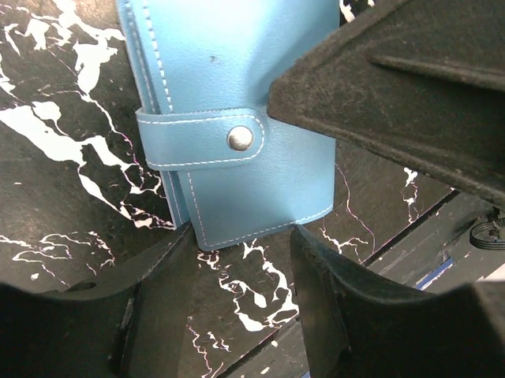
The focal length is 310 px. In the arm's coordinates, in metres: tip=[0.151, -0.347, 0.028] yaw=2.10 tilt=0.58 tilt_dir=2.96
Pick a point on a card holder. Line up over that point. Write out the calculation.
Card holder: pixel (246, 175)
Spot straight below the gripper: (243, 230)
Offset right in the image ≈ -0.002 m
Offset up in the image ≈ 0.032 m
Image right, in the arm's axes = (cos(yaw), sin(yaw)) = (cos(2.10), sin(2.10)) = (-0.505, 0.863)
Image up, in the arm's axes = (-sin(yaw), cos(yaw)) = (-0.863, -0.505)
Move = offset right × image right + offset up × image up = -0.002 × (-0.505, 0.863) + 0.032 × (-0.863, -0.505) = (-0.027, -0.018) m
Target = tip + move = (0.151, -0.347) + (-0.027, -0.018) = (0.124, -0.365) m
Length of the move = √((-0.027)² + (-0.018)²) = 0.032 m
Lined up to begin with (within 0.02 m)? 0.032 ≥ 0.02, so no
